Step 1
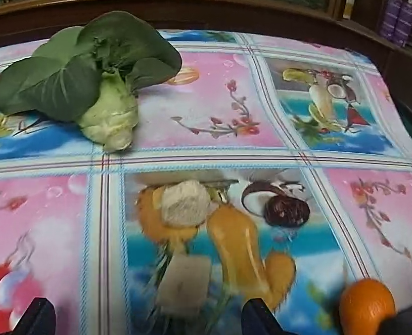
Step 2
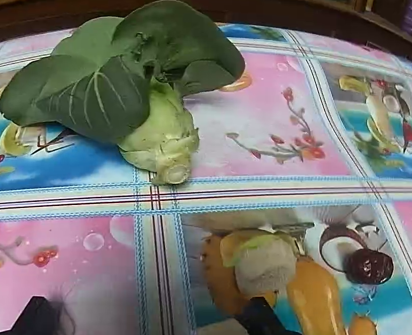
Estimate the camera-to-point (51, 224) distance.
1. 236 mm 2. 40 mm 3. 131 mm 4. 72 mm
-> 3. 131 mm
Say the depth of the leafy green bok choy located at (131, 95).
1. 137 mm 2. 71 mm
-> 1. 137 mm
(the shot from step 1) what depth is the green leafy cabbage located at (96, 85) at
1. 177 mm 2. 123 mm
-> 1. 177 mm
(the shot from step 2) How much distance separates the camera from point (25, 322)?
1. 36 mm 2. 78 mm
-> 2. 78 mm
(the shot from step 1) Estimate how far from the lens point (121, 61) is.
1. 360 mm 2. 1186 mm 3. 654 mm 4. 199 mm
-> 4. 199 mm
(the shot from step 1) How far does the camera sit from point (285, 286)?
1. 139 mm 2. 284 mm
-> 1. 139 mm
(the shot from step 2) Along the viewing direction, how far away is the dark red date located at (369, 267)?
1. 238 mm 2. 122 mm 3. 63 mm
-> 2. 122 mm
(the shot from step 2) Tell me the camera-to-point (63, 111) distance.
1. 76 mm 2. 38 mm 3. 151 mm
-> 3. 151 mm
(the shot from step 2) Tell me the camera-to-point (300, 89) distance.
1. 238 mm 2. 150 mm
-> 1. 238 mm
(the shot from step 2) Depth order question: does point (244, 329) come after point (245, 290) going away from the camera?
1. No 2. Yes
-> 1. No
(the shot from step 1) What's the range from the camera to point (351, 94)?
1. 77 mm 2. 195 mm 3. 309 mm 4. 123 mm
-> 3. 309 mm
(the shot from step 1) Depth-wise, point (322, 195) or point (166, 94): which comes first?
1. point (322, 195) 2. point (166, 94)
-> 1. point (322, 195)
